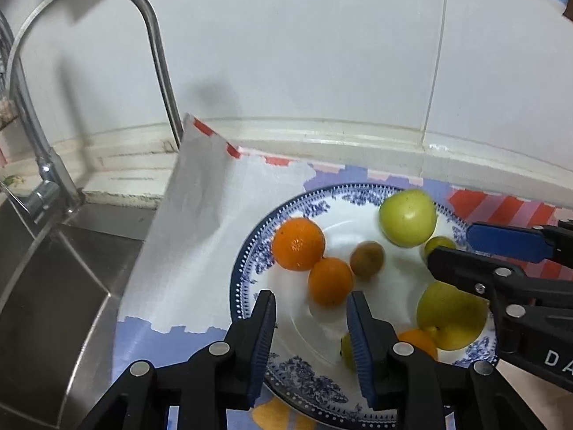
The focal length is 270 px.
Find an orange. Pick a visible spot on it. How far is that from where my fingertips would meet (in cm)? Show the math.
Where the fingertips would meet: at (310, 300), depth: about 13.1 cm
Orange: at (297, 241), depth: about 19.1 cm
Forward = object depth - fingertip depth = 19.1 - 13.1 = 6.0 cm
Right of the fingertips: about -0.9 cm
Down from the fingertips: about -2.7 cm
Total distance = sqrt(forward^2 + right^2 + down^2) = sqrt(6.0^2 + (-0.9)^2 + (-2.7)^2) = 6.6 cm
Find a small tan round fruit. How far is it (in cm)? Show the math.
Position in the image: (366, 261)
Opposite edges: (353, 250), (381, 269)
Size in the image = sqrt((381 - 353)^2 + (269 - 250)^2) = 34 px
True size: about 2.6 cm
Depth = focal length * true size / size in the image = 270 * 2.6 / 34 = 20.6 cm
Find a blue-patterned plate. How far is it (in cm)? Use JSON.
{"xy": [308, 375], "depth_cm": 14.9}
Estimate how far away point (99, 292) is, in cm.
22.1
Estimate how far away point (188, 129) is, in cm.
20.0
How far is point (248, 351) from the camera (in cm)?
7.4
